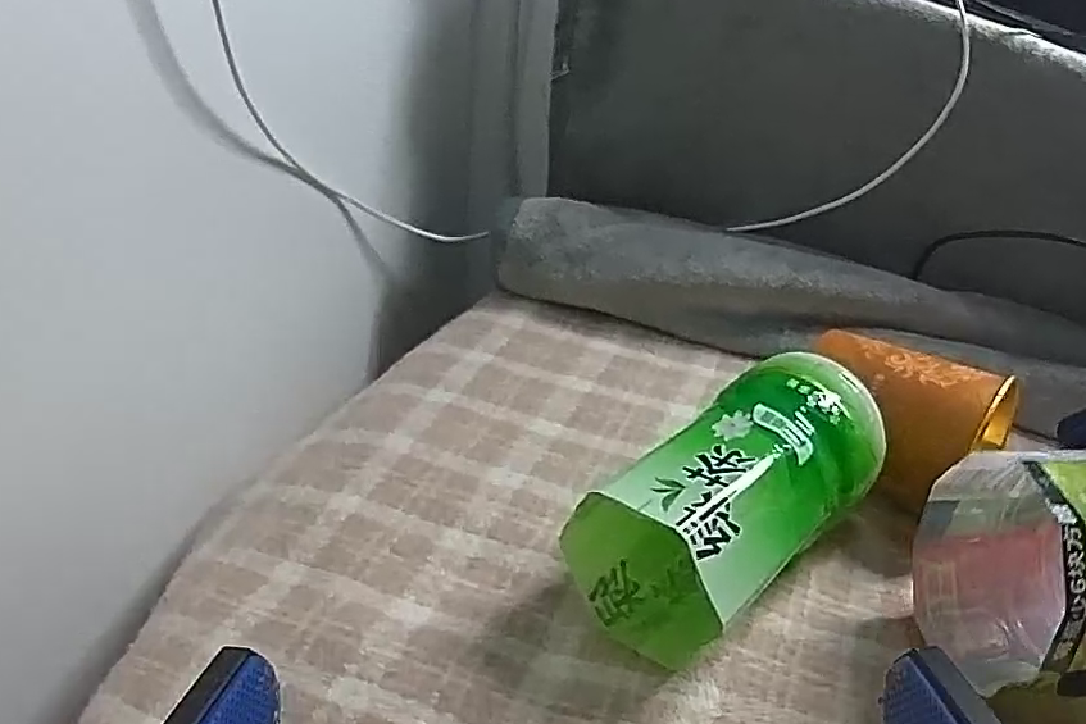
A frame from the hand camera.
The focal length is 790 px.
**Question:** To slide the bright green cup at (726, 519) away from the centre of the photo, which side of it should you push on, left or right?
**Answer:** Left

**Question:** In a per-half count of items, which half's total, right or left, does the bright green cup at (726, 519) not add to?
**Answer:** Left

